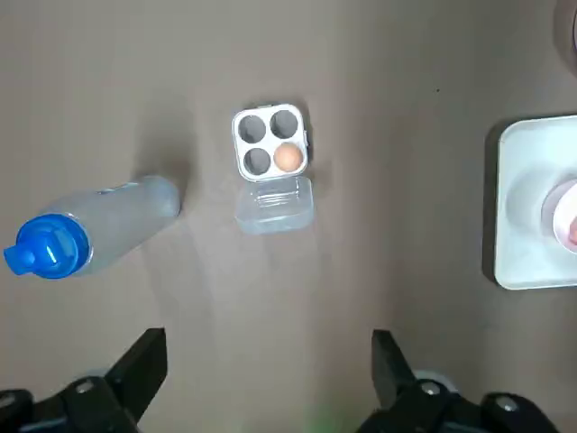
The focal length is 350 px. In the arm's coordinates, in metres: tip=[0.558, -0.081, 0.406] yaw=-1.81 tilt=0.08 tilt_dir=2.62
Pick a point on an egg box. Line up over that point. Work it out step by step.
Egg box: pixel (263, 128)
Where the gripper would land: (292, 215)
Error right in the picture ≈ -0.047 m
Error up in the picture ≈ 0.111 m
Picture right, in the arm's axes = (cos(yaw), sin(yaw)) = (cos(-1.81), sin(-1.81)) = (-0.237, -0.972)
Picture up, in the arm's axes = (-sin(yaw), cos(yaw)) = (0.972, -0.237)
Move = error right · picture right + error up · picture up = -0.047 · (-0.237, -0.972) + 0.111 · (0.972, -0.237) = (0.119, 0.019) m
New position = tip + move = (0.558, -0.081) + (0.119, 0.019) = (0.677, -0.062) m
Distance to move = √(0.119² + 0.019²) = 0.121 m
Lined up to begin with (within 0.02 m)? 0.121 ≥ 0.02, so no
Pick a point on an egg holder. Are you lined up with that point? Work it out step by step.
Egg holder: pixel (275, 203)
Where the gripper would land: (292, 215)
Error right in the picture ≈ -0.029 m
Error up in the picture ≈ 0.001 m
Picture right, in the arm's axes = (cos(yaw), sin(yaw)) = (cos(-1.81), sin(-1.81)) = (-0.237, -0.972)
Picture up, in the arm's axes = (-sin(yaw), cos(yaw)) = (0.972, -0.237)
Move = error right · picture right + error up · picture up = -0.029 · (-0.237, -0.972) + 0.001 · (0.972, -0.237) = (0.008, 0.028) m
New position = tip + move = (0.558, -0.081) + (0.008, 0.028) = (0.566, -0.053) m
Distance to move = √(0.008² + 0.028²) = 0.029 m
Lined up (within 0.02 m)? 0.029 ≥ 0.02, so no
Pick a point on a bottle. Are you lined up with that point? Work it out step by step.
Bottle: pixel (85, 230)
Where the gripper would land: (292, 215)
Error right in the picture ≈ -0.201 m
Error up in the picture ≈ 0.005 m (measured in the arm's xy plane; from this camera angle, the point appears below the landing spot)
Picture right, in the arm's axes = (cos(yaw), sin(yaw)) = (cos(-1.81), sin(-1.81)) = (-0.237, -0.972)
Picture up, in the arm's axes = (-sin(yaw), cos(yaw)) = (0.972, -0.237)
Move = error right · picture right + error up · picture up = -0.201 · (-0.237, -0.972) + 0.005 · (0.972, -0.237) = (0.052, 0.194) m
New position = tip + move = (0.558, -0.081) + (0.052, 0.194) = (0.610, 0.113) m
Distance to move = √(0.052² + 0.194²) = 0.201 m
Lined up (within 0.02 m)? 0.201 ≥ 0.02, so no
